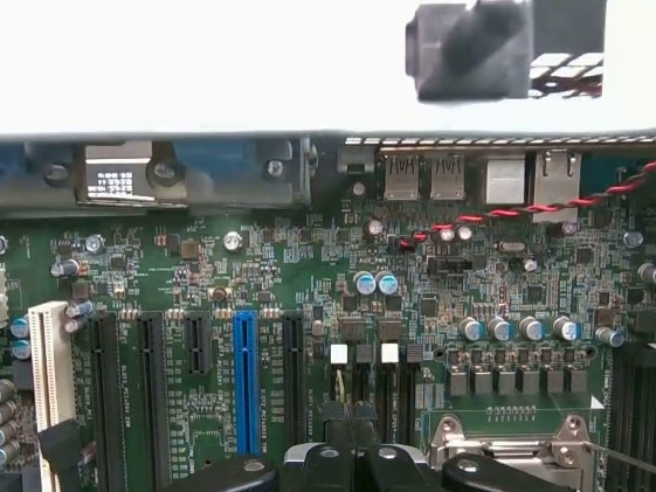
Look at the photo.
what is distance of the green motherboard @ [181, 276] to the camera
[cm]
Approx. 19.6 cm.
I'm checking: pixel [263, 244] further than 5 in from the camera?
Yes.
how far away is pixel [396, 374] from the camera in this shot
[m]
Approx. 0.198 m.
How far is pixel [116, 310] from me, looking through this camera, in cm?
Approx. 19.6 cm.
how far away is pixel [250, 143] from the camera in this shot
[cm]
Approx. 7.7 cm.
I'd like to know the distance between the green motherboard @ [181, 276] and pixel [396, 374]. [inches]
Approx. 4.0 in.
